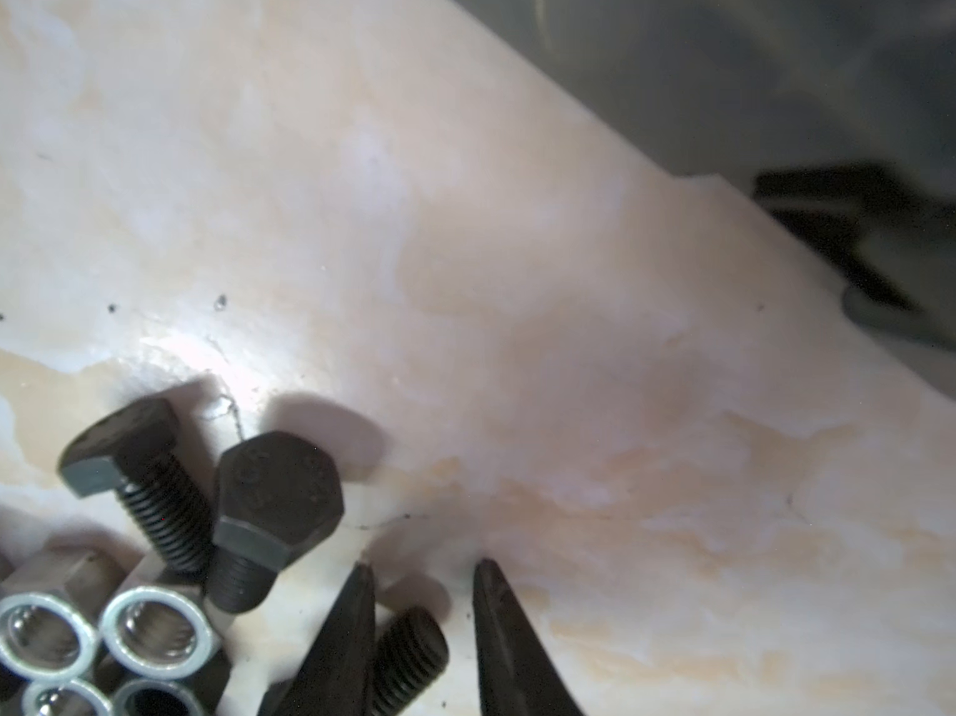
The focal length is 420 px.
Is it false or true that the black screw at pixel (412, 648) lies on the side of the silver nut at pixel (41, 625) opposite the right?
A) false
B) true
A
To tow the black screw at pixel (412, 648) over to the silver nut at pixel (41, 625), which way should the robot drag it, right or left?
A) right
B) left
B
